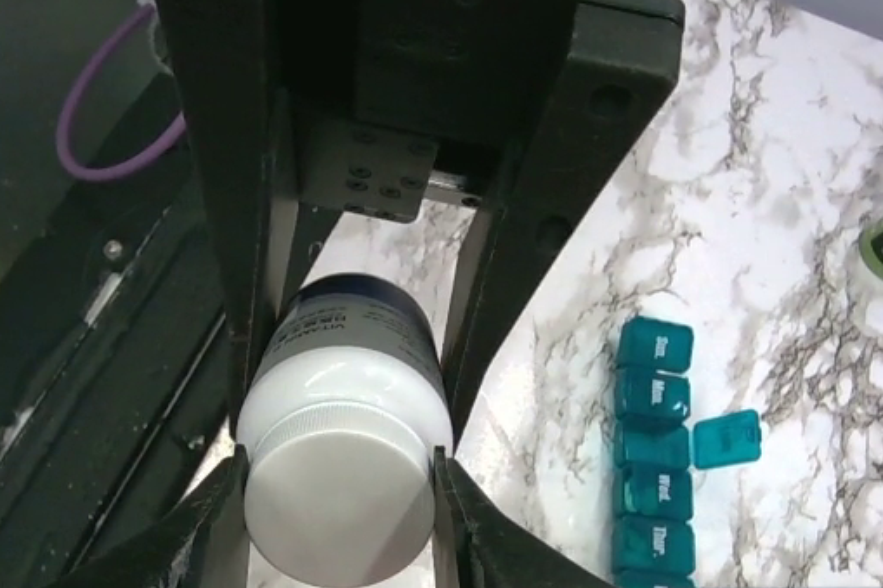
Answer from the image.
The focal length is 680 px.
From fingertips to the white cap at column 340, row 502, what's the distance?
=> 1.2 cm.
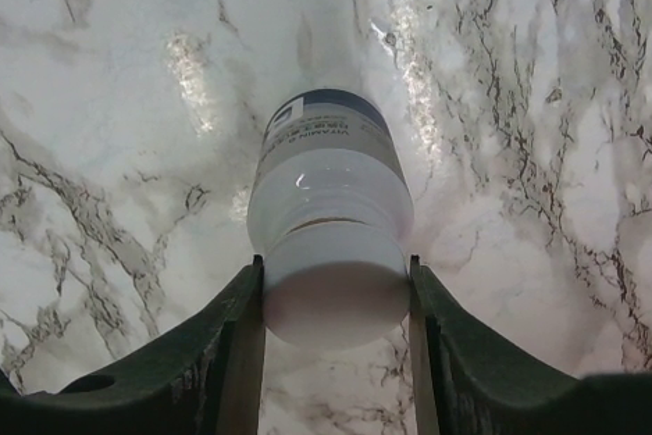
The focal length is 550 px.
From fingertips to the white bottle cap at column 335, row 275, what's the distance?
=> 2.0 cm.
